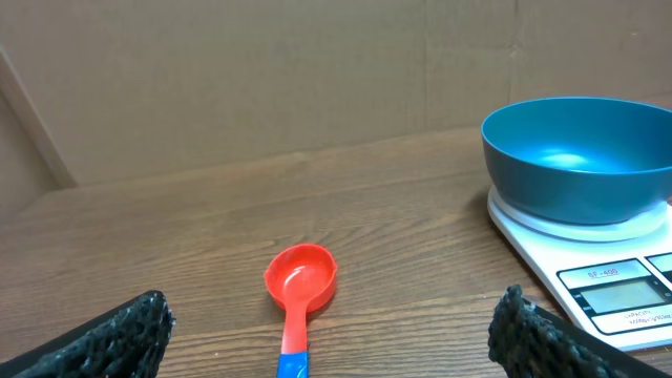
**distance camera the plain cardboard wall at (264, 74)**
552 millimetres

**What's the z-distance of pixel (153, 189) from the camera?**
572 millimetres

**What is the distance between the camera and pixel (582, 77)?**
577 millimetres

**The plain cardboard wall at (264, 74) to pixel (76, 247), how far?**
366 millimetres

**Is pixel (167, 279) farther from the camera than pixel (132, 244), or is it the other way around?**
pixel (132, 244)

